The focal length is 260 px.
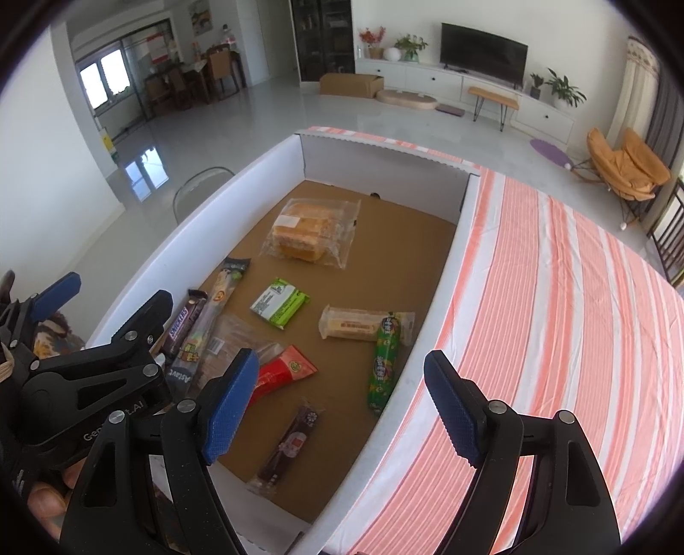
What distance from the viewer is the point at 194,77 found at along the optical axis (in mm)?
2542

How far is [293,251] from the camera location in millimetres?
330

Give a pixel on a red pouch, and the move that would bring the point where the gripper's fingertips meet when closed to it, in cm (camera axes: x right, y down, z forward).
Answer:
[284, 371], offset (-5.3, 5.0, 11.1)

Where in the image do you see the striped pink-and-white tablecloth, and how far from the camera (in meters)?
[555,320], 0.259 meters

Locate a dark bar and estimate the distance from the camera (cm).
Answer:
(290,444), 21.2 cm

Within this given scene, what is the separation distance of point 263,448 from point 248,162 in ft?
6.093

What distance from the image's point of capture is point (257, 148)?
1.785m

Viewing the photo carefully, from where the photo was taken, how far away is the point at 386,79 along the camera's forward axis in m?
2.171

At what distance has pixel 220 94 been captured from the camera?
292.4 centimetres

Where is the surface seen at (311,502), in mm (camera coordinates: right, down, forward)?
(-24, 206, 181)

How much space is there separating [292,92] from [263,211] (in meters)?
3.259

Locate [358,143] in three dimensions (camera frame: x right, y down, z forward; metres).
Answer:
(0.031, -0.204, 0.349)

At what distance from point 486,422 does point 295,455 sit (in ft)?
0.663

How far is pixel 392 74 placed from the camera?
2.098 meters

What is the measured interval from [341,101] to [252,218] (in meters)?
2.544

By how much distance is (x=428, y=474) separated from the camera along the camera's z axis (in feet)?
0.610

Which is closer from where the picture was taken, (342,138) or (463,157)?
(342,138)

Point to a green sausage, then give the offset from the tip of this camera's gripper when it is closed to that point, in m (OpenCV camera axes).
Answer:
(383, 363), offset (0.042, 0.040, 0.107)

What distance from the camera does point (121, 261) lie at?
1224mm

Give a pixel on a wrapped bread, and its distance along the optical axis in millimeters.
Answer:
(306, 230), 316 millimeters

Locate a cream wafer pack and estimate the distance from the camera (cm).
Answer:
(351, 326), 27.0 cm

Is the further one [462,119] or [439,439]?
[462,119]
